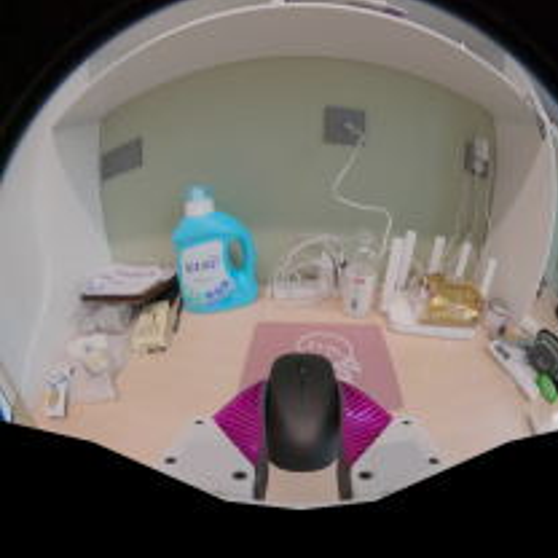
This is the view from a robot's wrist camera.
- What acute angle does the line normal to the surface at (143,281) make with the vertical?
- 10 degrees
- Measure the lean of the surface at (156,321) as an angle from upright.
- 88 degrees
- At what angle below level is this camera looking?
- 29 degrees
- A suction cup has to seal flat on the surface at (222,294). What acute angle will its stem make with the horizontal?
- 1 degree
